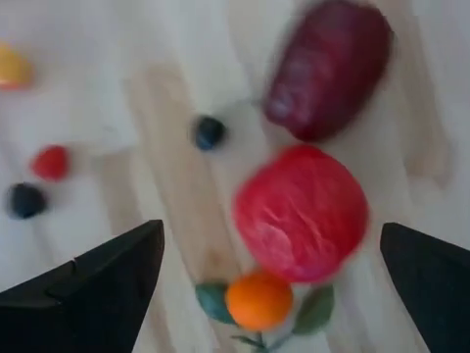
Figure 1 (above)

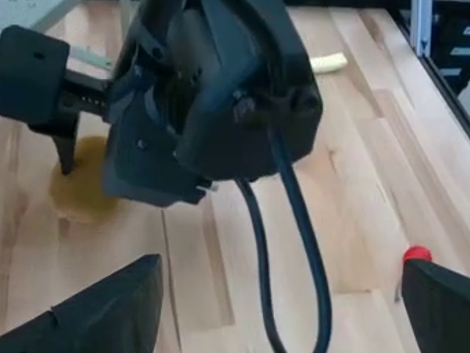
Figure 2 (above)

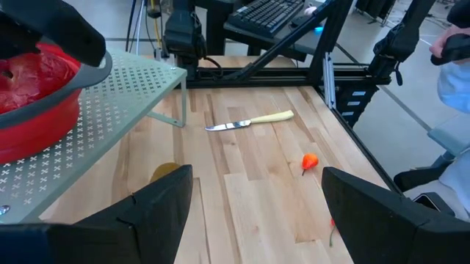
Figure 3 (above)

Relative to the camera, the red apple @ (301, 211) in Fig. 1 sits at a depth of 16.2 cm.
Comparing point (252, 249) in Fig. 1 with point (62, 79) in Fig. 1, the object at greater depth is point (62, 79) in Fig. 1.
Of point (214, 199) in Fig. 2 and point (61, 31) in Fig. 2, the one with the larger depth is point (61, 31) in Fig. 2.
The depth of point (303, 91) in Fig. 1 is 17.3 cm.
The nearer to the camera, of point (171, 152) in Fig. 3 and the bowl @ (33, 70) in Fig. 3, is the bowl @ (33, 70) in Fig. 3.
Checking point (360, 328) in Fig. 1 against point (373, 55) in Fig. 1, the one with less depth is point (373, 55) in Fig. 1.
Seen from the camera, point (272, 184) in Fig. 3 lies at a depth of 43.5 cm.
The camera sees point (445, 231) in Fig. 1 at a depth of 22.5 cm.
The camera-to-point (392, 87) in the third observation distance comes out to 245.4 cm.
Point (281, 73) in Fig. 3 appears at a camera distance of 69.7 cm.
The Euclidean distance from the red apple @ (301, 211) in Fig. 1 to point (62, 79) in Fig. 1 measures 19.7 cm.
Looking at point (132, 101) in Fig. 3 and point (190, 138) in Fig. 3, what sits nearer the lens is point (132, 101) in Fig. 3.
